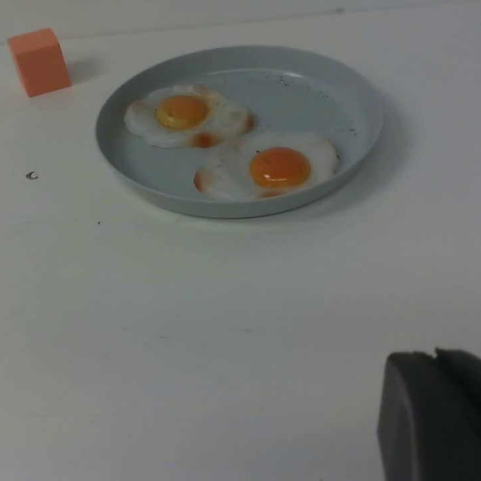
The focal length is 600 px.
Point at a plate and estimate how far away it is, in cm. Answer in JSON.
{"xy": [304, 92], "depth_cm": 44.0}
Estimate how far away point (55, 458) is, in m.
0.26
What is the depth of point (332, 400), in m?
0.26
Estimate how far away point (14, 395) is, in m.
0.28
